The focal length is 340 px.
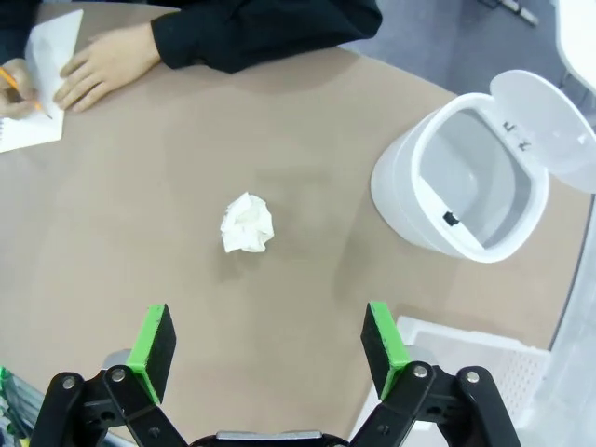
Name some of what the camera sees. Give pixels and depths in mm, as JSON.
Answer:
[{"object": "wad", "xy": [249, 223], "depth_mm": 347}]

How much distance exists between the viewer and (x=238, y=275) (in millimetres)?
378

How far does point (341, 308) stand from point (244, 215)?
154 millimetres

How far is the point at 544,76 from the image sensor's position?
1.26 m

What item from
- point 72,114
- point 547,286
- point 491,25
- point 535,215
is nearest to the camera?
point 535,215

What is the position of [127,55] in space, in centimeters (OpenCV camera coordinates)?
(-20.4, -21.0, 33.1)

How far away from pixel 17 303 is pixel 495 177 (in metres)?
0.65

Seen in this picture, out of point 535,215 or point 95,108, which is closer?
point 535,215

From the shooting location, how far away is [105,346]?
0.38 meters

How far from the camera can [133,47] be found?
0.33m

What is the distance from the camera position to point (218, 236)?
0.38 meters

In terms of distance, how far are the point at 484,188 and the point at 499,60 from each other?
4.565 feet

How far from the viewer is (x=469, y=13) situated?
123.6 cm

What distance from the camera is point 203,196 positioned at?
1.221 feet

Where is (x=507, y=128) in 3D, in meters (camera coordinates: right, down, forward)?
(0.187, -0.092, 0.253)

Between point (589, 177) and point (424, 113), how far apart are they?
23.3 centimetres

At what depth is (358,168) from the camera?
376mm

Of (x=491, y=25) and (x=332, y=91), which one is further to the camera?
(x=491, y=25)
